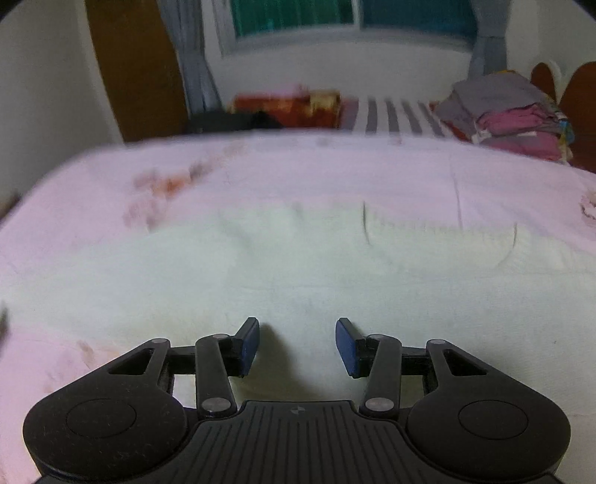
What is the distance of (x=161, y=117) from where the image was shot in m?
1.755

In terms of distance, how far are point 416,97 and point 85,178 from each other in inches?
67.45

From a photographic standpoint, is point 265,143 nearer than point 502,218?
No

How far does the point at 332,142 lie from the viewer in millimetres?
347

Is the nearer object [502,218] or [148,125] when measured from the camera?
[502,218]

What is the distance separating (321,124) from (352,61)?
817mm

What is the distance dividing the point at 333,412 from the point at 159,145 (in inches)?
20.46

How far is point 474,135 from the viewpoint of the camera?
2.992 ft

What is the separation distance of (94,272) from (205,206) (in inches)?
5.36

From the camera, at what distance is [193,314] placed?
0.177 meters

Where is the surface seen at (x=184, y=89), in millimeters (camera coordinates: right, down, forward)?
(-740, -1110, 1471)

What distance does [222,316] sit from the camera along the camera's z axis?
6.80 inches

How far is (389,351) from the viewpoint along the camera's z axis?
0.276 ft

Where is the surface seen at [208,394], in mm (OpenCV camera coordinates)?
(-22, 34, 61)

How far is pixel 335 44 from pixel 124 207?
1.624 metres

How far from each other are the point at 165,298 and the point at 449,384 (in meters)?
0.190

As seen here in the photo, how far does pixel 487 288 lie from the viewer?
15.8 centimetres

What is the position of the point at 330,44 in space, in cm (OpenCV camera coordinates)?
(20.5, -127.4, 128.4)

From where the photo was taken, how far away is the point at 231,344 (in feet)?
0.326

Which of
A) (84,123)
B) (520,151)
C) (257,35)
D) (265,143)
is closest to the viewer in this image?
(265,143)

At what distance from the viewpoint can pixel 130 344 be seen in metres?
0.162

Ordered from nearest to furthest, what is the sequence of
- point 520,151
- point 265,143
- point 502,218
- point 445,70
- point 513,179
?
1. point 502,218
2. point 513,179
3. point 265,143
4. point 520,151
5. point 445,70

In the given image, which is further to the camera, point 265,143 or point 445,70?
point 445,70
